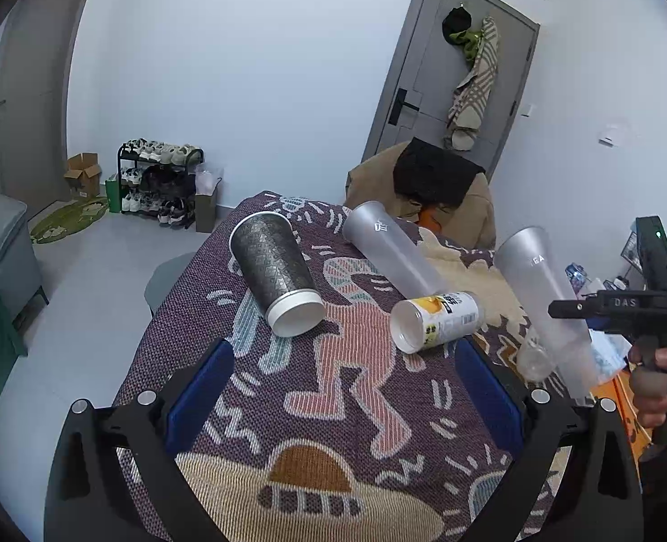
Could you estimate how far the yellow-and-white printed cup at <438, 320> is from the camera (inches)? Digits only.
11.5
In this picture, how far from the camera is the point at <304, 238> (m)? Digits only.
0.465
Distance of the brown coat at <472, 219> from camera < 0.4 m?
no
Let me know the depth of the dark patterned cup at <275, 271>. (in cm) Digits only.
28.5
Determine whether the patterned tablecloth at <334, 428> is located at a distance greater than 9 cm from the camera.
yes
